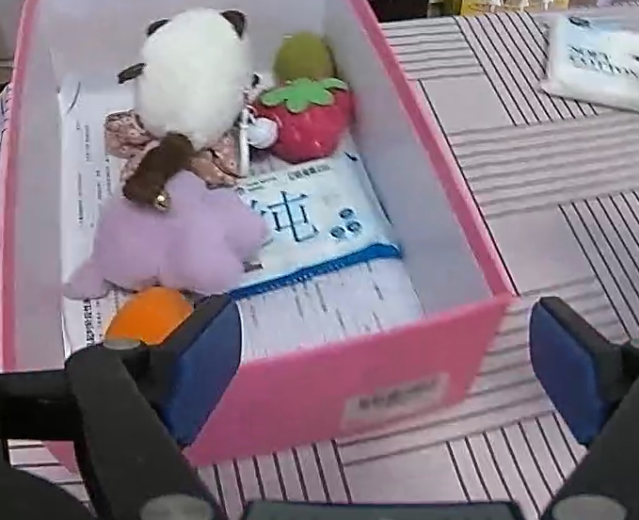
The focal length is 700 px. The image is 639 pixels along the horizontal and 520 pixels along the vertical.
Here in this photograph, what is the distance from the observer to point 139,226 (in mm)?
362

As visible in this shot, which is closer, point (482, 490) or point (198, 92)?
point (482, 490)

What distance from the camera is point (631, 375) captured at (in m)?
0.104

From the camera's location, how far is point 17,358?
0.261m

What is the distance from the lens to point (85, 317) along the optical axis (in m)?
0.377

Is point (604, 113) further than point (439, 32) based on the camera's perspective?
No

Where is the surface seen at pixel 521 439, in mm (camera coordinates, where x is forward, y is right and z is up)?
(349, 103, -96)

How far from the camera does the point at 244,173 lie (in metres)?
0.423

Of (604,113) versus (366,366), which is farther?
(604,113)

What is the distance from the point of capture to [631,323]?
39.0cm

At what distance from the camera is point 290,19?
46.5 centimetres

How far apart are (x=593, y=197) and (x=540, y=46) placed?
16.5 cm

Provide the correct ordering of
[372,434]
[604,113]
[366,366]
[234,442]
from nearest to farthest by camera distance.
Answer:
[366,366]
[234,442]
[372,434]
[604,113]

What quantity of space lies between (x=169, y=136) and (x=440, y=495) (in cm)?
24.1

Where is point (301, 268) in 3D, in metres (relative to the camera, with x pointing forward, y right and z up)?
(0.390, -0.010, -0.004)

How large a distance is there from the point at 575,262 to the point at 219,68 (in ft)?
0.803

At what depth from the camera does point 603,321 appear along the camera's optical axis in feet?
1.284

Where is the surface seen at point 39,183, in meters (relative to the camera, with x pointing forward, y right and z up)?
(0.366, -0.155, 0.038)

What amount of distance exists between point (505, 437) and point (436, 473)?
0.042m

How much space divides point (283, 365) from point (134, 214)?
150mm

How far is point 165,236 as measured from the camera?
0.356m

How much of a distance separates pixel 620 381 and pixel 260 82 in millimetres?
425

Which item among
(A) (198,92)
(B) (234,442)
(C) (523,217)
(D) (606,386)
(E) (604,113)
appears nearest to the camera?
(D) (606,386)
